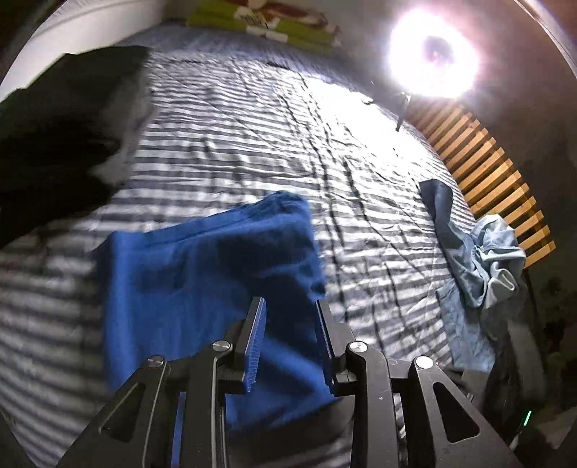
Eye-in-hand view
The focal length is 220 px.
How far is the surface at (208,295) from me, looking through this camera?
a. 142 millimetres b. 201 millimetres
b. 201 millimetres
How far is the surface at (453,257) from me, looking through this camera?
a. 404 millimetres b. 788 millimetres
a. 404 millimetres
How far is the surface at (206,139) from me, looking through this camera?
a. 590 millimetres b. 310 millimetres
b. 310 millimetres
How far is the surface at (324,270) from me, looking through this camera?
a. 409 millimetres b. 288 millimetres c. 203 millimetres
b. 288 millimetres
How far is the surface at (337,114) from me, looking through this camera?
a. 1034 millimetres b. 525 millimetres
b. 525 millimetres
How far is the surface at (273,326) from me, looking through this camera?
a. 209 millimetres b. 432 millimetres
a. 209 millimetres
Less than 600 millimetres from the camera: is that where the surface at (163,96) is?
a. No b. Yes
b. Yes
